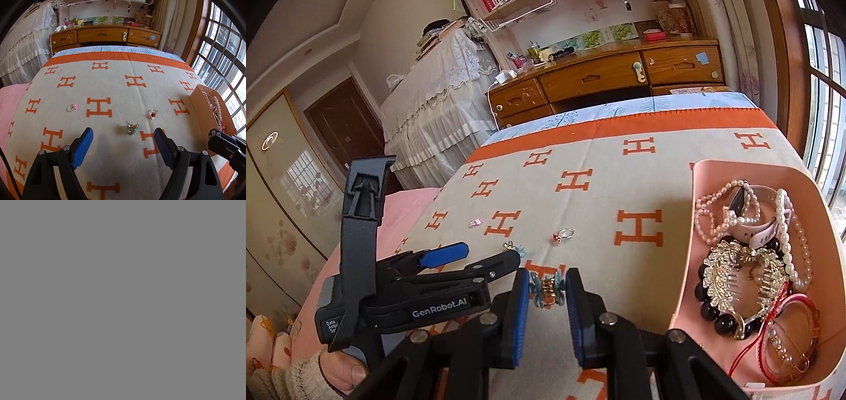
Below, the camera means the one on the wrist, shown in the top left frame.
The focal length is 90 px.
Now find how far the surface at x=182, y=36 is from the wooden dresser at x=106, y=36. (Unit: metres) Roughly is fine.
0.74 metres.
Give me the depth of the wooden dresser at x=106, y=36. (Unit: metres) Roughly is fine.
0.72 metres.
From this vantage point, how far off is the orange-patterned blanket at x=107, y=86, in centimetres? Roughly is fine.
20 centimetres.
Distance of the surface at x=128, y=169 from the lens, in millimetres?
109 millimetres.
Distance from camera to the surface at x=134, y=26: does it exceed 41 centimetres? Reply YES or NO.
YES.
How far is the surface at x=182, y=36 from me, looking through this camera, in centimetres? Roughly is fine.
59 centimetres.
